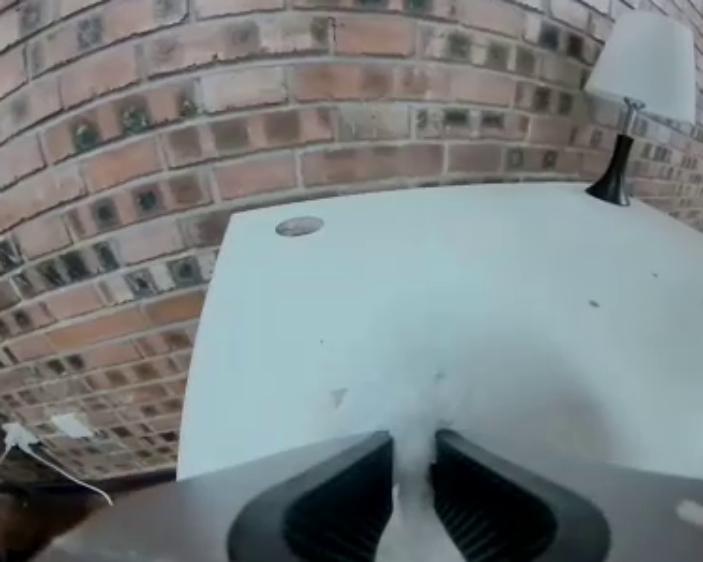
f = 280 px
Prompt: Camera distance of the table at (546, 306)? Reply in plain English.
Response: 19.5 centimetres from the camera.

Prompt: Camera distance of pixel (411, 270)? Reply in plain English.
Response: 25.2 centimetres from the camera.

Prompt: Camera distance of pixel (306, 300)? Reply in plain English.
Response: 22.9 centimetres from the camera.

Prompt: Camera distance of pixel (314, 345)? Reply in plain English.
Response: 18.9 centimetres from the camera.

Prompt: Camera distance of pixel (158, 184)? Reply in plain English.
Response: 36.4 centimetres from the camera.

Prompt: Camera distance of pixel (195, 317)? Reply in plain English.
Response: 49.0 centimetres from the camera.

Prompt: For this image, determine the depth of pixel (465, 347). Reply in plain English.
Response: The camera is 17.2 centimetres from pixel (465, 347).

